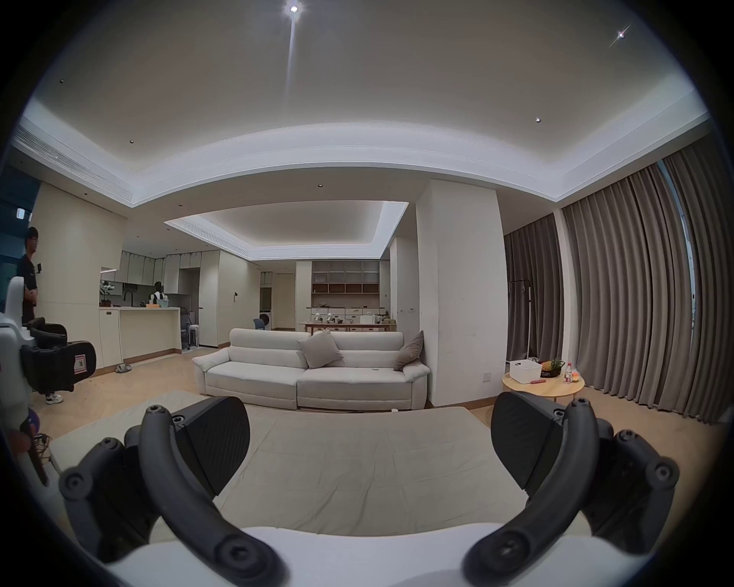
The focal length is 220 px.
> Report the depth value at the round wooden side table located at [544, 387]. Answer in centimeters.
approx. 123.7cm
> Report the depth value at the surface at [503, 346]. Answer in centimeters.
approx. 191.6cm
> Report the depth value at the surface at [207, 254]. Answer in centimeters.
approx. 443.6cm
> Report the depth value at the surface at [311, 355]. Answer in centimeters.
approx. 243.1cm
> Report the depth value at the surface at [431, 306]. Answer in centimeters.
approx. 207.7cm
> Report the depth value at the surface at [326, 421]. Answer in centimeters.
approx. 102.6cm
